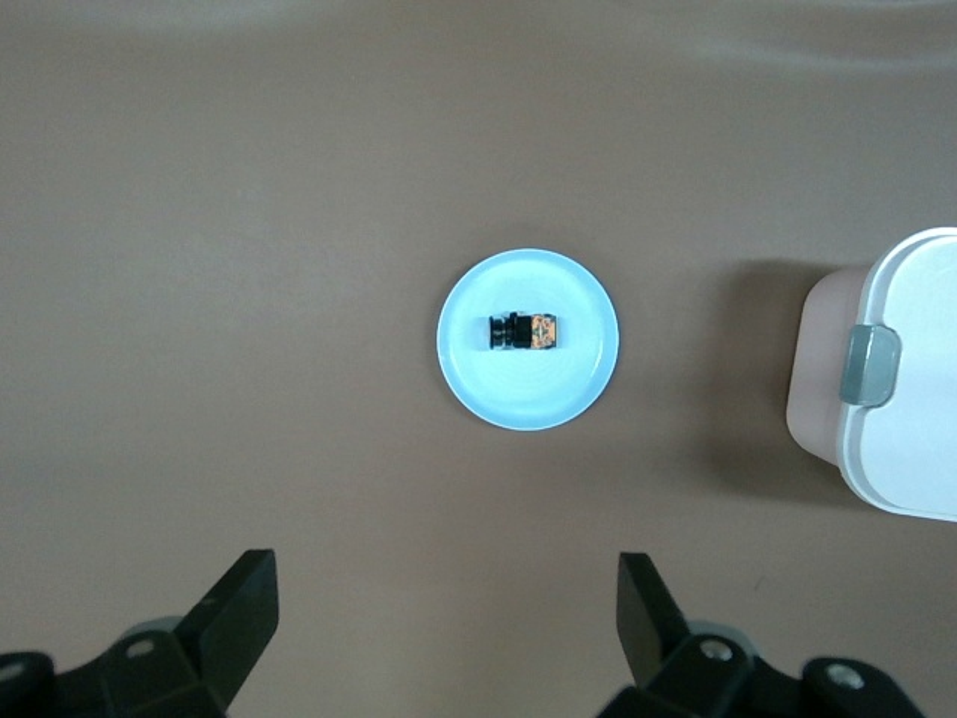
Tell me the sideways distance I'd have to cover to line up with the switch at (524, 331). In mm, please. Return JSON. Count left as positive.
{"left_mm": -51}
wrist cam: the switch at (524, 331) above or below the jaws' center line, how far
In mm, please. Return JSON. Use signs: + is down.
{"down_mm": -59}
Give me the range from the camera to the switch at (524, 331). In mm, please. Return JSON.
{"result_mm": 586}
